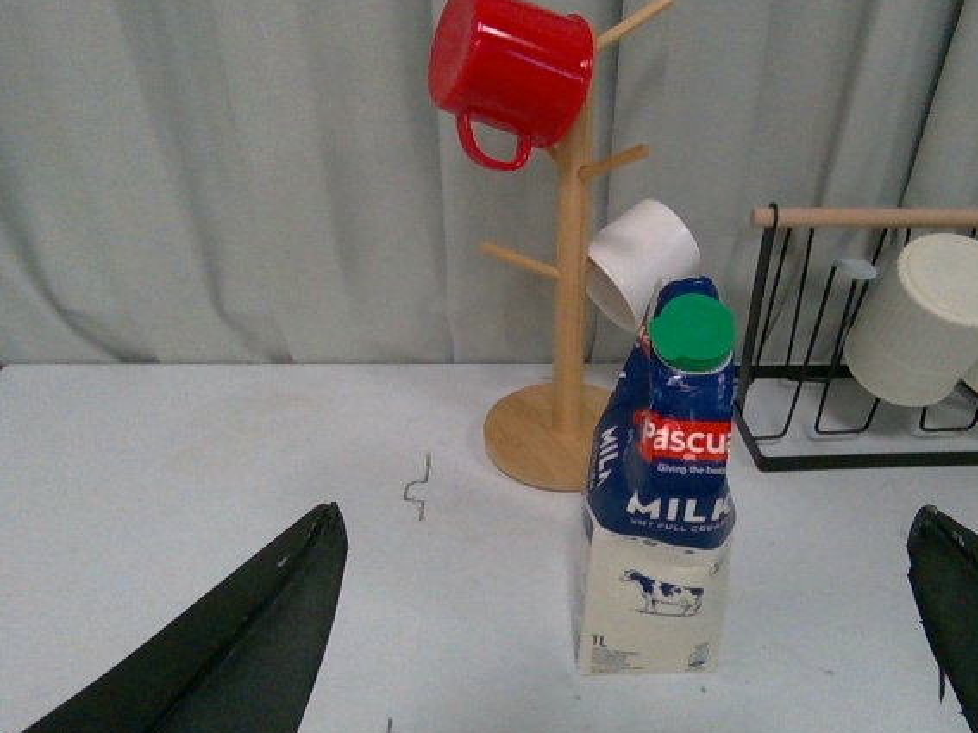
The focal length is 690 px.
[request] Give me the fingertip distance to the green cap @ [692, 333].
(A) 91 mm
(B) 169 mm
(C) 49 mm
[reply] (B)
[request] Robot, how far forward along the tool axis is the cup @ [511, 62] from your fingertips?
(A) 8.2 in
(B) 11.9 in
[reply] (B)
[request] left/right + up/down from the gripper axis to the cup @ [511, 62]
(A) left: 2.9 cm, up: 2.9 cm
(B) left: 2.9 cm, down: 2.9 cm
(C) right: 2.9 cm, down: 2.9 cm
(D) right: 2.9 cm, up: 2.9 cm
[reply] (A)
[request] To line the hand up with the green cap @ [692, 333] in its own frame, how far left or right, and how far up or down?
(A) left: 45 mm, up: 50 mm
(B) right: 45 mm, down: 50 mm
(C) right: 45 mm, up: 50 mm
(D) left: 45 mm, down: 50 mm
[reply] (B)
